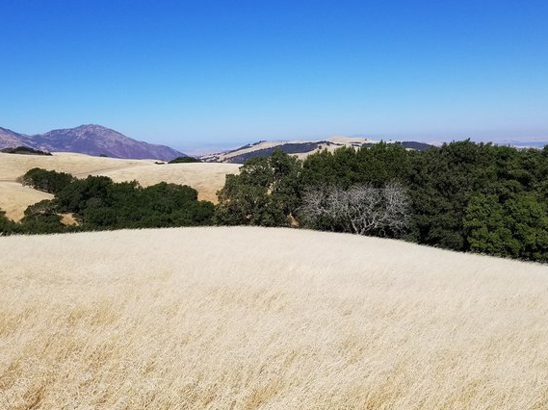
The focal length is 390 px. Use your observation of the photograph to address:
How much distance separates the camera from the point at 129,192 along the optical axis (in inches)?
1947

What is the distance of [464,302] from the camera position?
775 centimetres

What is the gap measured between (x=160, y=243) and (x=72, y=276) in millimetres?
9063

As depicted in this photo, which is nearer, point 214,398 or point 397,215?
point 214,398

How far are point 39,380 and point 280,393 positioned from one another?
6.82 ft

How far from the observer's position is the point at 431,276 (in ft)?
37.5

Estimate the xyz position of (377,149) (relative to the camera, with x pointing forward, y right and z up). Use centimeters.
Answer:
(4304, 1134, 602)

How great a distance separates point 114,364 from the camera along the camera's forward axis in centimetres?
367

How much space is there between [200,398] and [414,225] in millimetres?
36700

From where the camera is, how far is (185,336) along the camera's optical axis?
4638 mm

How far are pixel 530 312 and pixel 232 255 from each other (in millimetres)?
9210

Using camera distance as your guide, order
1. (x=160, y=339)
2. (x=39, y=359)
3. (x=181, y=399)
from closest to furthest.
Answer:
(x=181, y=399), (x=39, y=359), (x=160, y=339)

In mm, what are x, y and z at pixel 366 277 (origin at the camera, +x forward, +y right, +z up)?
(10950, 2626, -2084)

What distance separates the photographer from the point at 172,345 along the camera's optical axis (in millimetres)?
4262

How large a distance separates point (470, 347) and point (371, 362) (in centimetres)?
159

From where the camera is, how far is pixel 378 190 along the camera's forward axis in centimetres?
3860

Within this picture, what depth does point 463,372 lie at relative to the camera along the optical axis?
3.80m

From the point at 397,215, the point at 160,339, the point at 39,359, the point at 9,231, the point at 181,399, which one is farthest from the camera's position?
the point at 397,215

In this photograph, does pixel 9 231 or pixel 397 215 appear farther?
pixel 397 215

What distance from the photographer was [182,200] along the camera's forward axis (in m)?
45.8

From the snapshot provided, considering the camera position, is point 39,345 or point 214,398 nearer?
point 214,398

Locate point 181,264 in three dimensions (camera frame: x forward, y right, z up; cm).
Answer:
(1134, -275, -177)

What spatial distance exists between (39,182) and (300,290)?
63761 mm
